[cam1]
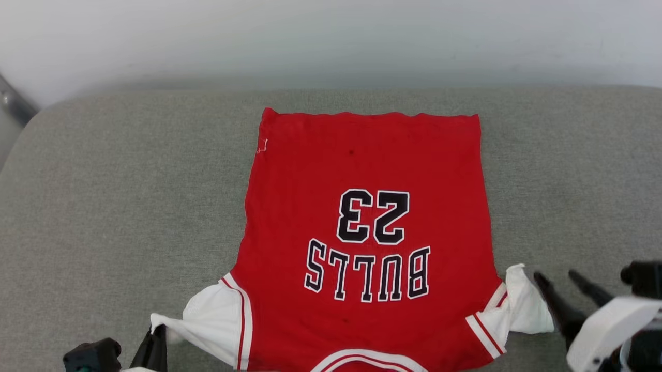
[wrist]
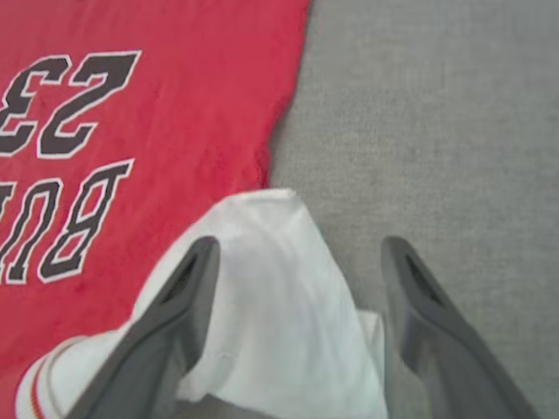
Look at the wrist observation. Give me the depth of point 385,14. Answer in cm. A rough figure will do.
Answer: Roughly 23 cm.
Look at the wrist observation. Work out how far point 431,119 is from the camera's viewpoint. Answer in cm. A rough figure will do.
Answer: Roughly 19 cm.
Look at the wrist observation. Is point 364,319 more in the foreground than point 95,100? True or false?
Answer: True.
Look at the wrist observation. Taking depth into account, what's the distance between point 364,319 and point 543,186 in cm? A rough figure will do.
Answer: Roughly 9 cm.
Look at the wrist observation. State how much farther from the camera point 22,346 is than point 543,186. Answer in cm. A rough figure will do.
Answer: Roughly 3 cm.
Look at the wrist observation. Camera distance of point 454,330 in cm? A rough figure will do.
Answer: Roughly 7 cm.
